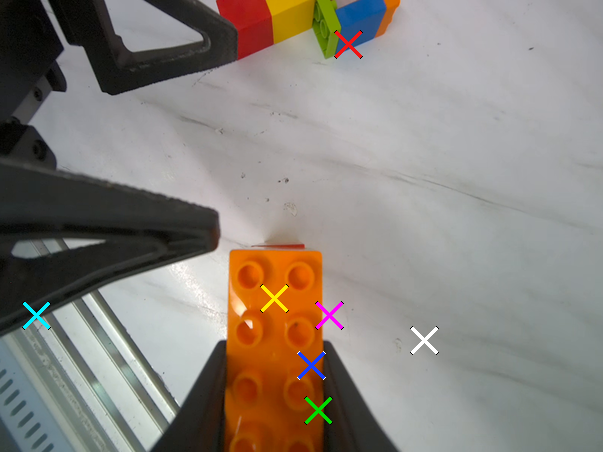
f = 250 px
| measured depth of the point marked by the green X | 3 inches. |
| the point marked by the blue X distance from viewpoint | 3 inches. |
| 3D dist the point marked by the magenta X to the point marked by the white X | 3 inches. |
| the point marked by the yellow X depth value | 3 inches. |
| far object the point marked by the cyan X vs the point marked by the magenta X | The point marked by the magenta X. |
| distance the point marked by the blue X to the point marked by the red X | 9 inches. |
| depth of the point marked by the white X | 9 inches. |
